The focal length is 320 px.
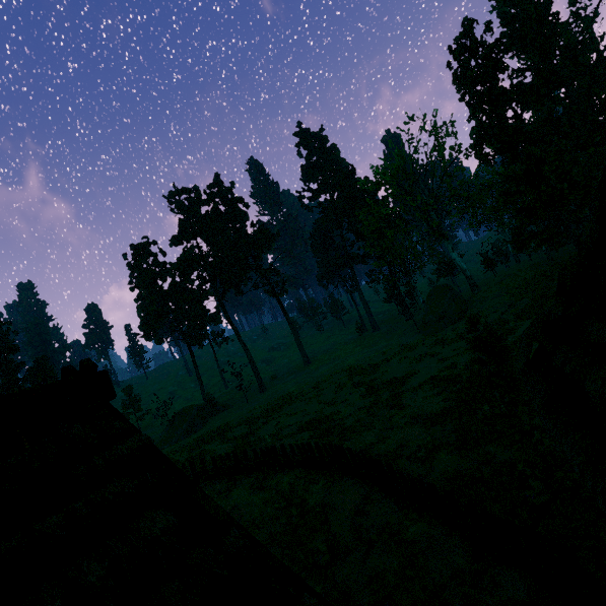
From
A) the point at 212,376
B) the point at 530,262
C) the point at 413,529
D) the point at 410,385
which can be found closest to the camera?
the point at 413,529

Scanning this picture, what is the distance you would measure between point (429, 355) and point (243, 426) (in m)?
18.7

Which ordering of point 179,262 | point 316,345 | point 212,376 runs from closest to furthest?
point 179,262
point 316,345
point 212,376

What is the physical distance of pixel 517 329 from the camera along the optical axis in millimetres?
23322

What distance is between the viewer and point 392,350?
36.8m

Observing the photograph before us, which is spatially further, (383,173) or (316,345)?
(316,345)

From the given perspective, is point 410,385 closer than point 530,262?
Yes

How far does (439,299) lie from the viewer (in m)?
39.9

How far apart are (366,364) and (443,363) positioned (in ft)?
38.9

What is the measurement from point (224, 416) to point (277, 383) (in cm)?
1268

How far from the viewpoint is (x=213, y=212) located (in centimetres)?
5756

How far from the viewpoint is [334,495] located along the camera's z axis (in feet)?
39.6

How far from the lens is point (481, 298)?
37.4 m

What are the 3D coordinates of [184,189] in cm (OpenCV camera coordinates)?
(-1956, -1866, 5449)

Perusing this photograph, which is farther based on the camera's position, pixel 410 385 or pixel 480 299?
pixel 480 299

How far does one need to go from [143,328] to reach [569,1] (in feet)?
222

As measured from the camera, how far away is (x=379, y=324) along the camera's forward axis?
68.2 m

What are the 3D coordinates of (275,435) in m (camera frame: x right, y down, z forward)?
(-1.83, 8.94, 21.56)

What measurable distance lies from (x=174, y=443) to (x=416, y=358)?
95.9 feet

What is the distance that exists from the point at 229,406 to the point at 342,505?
137 feet

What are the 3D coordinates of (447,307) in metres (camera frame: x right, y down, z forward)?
(17.20, 0.54, 38.42)

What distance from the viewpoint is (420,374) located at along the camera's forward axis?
2376 centimetres

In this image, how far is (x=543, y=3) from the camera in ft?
160
